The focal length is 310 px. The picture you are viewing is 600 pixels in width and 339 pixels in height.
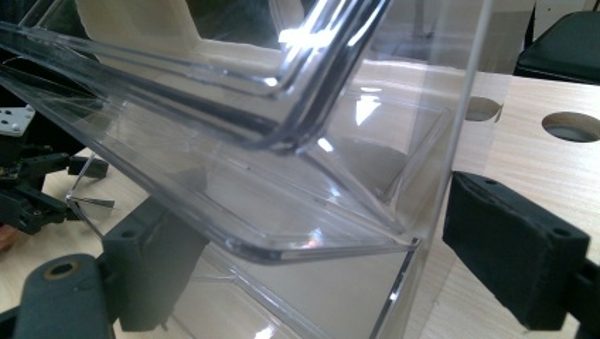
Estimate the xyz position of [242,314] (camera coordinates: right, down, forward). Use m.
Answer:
(-0.044, 0.112, 0.236)

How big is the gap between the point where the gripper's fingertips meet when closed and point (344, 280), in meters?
0.153

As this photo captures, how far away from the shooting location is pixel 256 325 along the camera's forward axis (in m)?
0.228

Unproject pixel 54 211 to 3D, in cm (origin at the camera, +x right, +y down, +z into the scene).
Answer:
(-23.9, 4.1, 29.8)

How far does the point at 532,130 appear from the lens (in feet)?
1.027

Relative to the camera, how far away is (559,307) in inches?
2.84

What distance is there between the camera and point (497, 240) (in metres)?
0.081

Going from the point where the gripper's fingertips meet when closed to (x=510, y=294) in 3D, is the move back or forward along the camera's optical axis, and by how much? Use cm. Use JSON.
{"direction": "back", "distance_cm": 3.4}

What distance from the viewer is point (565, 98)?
0.339 meters

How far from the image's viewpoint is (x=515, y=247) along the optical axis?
0.076m

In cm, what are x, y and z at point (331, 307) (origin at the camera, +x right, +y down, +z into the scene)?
(2.4, 10.2, 22.7)

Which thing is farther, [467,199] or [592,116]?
[592,116]

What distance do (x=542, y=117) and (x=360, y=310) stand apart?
11.20 inches

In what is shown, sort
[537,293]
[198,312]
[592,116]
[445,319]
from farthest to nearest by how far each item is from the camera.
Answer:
[592,116] > [198,312] > [445,319] > [537,293]

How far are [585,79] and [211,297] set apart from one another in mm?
943

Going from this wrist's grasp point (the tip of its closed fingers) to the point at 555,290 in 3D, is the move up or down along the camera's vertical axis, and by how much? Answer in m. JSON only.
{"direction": "down", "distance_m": 0.021}

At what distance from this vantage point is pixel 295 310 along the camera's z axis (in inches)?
9.08

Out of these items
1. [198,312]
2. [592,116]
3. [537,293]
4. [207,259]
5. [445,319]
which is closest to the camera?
[537,293]

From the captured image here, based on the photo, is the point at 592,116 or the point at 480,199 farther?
the point at 592,116

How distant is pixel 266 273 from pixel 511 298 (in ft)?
0.671

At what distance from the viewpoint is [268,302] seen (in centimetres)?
23.9

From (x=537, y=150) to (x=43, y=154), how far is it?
538 mm

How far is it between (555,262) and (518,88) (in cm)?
38.2

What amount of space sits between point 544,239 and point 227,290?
0.234 meters

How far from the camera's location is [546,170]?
27.4 centimetres

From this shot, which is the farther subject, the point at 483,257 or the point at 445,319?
the point at 445,319

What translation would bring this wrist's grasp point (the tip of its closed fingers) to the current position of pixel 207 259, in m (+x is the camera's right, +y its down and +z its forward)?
(-0.092, 0.075, 0.166)
